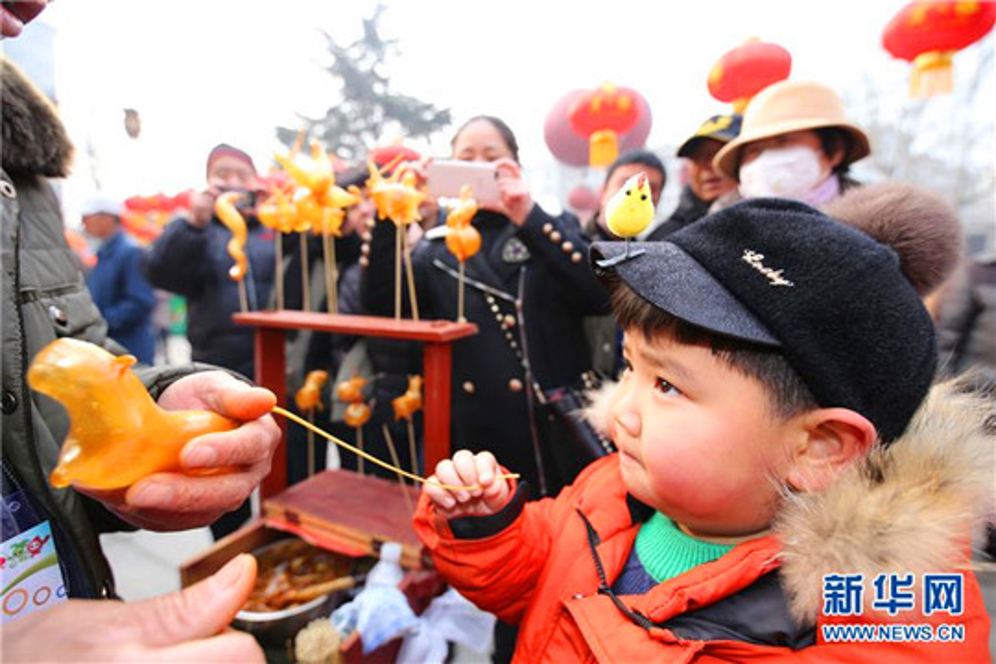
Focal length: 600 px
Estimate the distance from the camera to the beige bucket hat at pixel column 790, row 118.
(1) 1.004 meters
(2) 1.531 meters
1
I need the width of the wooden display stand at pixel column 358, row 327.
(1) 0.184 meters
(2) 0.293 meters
2
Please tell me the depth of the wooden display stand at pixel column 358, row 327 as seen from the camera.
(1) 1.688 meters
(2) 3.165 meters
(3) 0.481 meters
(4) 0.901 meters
4
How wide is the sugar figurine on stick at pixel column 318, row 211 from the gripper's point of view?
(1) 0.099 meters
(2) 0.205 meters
1
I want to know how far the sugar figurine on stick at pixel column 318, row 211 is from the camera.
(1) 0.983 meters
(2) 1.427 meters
1
